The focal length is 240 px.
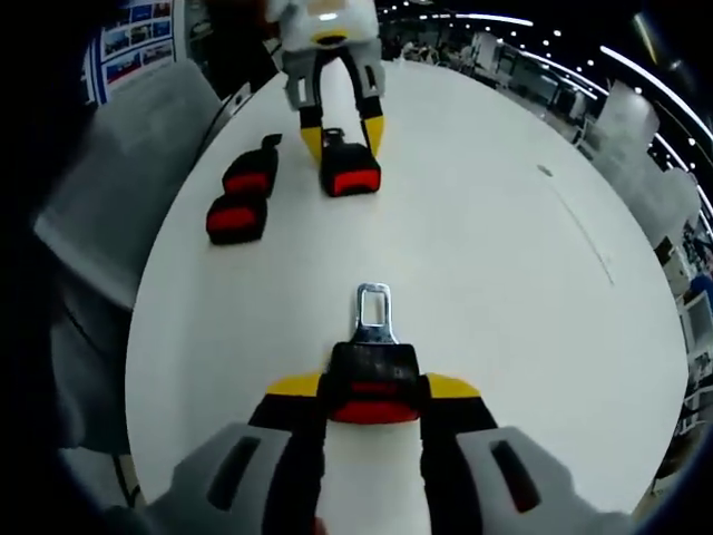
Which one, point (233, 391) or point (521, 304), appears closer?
point (233, 391)

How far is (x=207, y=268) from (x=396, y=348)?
16.6 centimetres

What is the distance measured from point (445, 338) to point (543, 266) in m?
0.152

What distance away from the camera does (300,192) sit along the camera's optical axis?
22.8 cm

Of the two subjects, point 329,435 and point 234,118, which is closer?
point 329,435

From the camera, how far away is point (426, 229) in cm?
21.2

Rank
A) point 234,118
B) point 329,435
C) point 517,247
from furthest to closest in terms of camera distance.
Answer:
1. point 234,118
2. point 517,247
3. point 329,435

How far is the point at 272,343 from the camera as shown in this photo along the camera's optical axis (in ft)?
0.481

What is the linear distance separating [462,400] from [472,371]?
0.249ft

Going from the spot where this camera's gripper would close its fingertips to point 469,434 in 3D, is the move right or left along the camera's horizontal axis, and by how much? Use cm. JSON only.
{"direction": "right", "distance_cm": 3.1}

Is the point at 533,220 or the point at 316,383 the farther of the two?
the point at 533,220

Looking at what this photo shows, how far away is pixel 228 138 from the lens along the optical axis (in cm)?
30.3

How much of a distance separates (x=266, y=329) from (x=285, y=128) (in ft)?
1.070

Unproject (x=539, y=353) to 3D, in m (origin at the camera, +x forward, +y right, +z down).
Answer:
(0.151, 0.149, 0.068)

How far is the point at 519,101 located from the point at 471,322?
4.388 metres

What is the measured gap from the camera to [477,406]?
0.075 metres

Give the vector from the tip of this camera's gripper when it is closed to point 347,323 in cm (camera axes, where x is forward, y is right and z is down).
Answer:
(3.3, -1.5, -2.8)

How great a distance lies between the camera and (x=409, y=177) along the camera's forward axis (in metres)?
0.254

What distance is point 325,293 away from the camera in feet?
0.558

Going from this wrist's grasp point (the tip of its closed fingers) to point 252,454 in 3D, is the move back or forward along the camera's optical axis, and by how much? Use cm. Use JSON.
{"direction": "back", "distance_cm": 7.7}

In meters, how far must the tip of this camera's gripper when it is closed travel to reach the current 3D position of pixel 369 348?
0.021

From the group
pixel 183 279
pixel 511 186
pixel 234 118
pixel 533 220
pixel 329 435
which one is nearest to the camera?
pixel 329 435

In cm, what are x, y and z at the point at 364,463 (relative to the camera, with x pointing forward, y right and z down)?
(11.0, 0.1, 11.5)

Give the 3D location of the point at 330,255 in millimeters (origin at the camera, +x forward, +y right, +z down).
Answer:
(188, -26, -15)

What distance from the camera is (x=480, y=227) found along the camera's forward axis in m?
0.220

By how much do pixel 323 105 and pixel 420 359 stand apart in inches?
19.12

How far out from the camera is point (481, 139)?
35.8 centimetres
